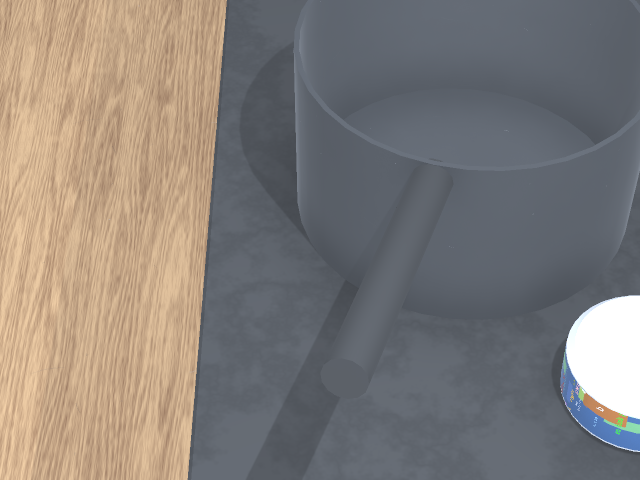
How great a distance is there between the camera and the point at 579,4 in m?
1.03

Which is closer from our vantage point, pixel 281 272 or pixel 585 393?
pixel 585 393

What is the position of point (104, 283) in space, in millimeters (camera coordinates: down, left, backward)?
(48, 236, -1934)

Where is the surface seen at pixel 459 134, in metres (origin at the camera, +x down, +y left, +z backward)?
(-0.064, -0.085, -1.072)

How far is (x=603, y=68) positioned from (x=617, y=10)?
44mm

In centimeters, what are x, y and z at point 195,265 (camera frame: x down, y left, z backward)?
(2.8, 13.8, -195.6)

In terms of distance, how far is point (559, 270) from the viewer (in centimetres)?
96.0

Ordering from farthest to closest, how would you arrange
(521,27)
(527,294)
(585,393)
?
(521,27) → (527,294) → (585,393)

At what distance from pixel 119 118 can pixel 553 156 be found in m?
1.14

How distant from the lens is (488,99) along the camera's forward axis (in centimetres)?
109.6

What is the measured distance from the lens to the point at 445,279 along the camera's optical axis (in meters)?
0.95

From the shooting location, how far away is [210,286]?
98.6 centimetres

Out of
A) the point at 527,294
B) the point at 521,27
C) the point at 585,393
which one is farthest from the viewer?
the point at 521,27

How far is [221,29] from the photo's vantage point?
2.25m

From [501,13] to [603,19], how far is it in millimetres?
70

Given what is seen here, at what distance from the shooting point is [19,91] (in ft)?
7.08

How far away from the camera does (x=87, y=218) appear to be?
2005 millimetres

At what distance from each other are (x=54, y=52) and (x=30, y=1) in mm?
111

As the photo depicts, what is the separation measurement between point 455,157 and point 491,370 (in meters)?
0.16

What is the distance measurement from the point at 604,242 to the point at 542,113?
0.14m

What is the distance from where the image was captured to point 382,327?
784mm

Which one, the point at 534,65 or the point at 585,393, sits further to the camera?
the point at 534,65

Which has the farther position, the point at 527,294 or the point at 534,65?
the point at 534,65
